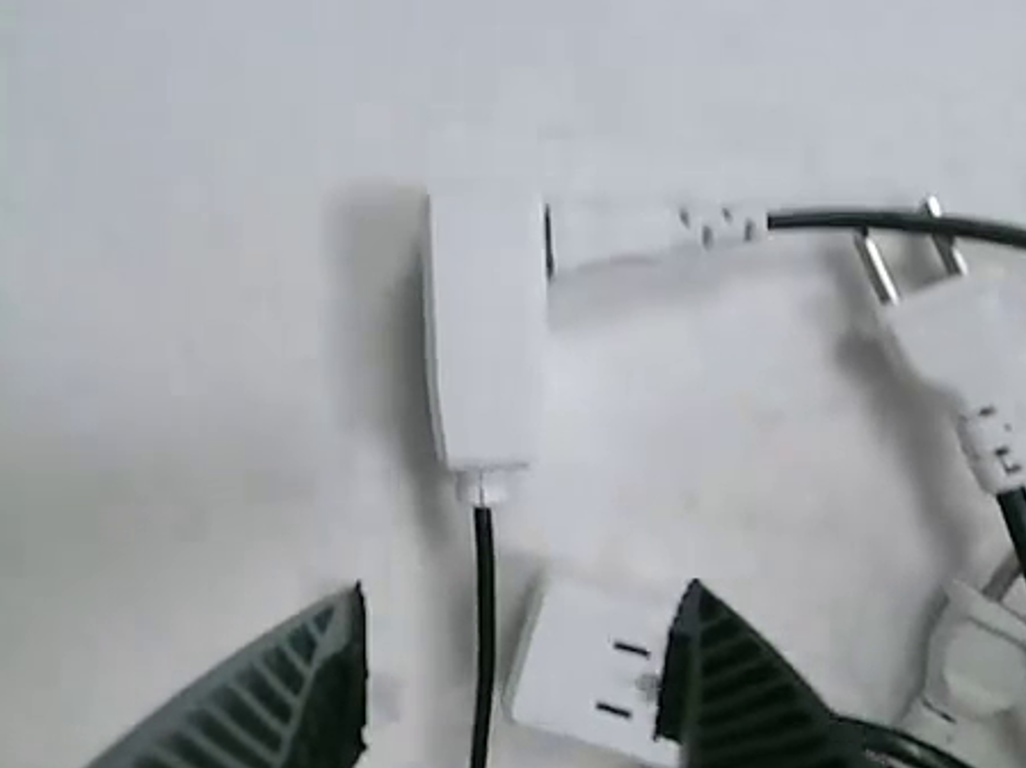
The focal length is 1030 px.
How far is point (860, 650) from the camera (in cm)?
19.9
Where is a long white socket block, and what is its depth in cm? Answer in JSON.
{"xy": [481, 330], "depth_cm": 17.3}
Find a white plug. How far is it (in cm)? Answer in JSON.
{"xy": [645, 232], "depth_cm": 18.6}
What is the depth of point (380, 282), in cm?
20.3
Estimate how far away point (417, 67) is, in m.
0.20
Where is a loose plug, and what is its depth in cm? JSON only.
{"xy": [938, 339], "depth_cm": 17.9}
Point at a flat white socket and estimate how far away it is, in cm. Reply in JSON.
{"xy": [592, 689], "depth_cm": 18.7}
